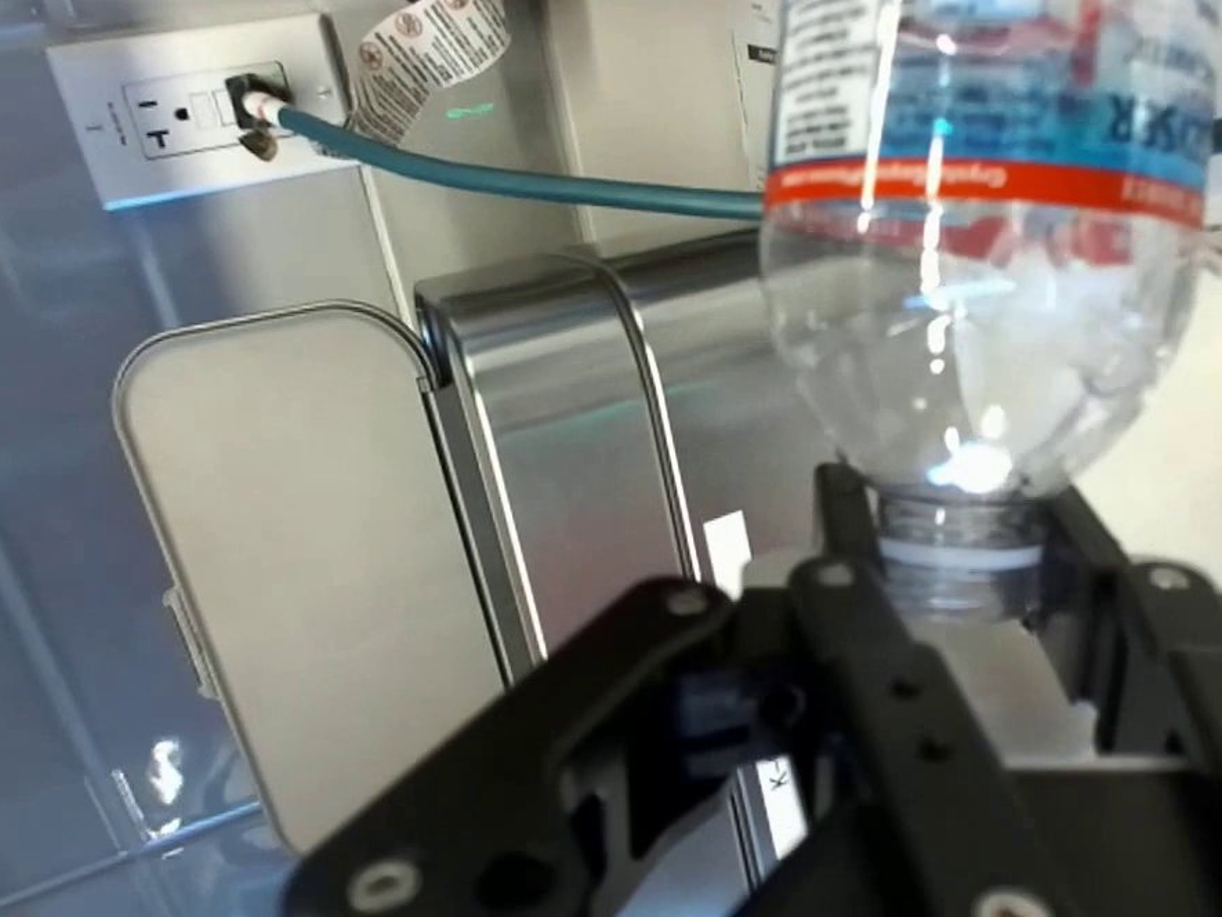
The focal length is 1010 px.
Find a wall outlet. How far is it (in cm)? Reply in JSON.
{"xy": [142, 83], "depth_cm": 43.7}
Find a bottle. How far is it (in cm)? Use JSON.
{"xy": [996, 113], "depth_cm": 12.8}
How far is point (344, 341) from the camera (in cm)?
34.5
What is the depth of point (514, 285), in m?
0.290
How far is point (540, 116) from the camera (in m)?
0.515
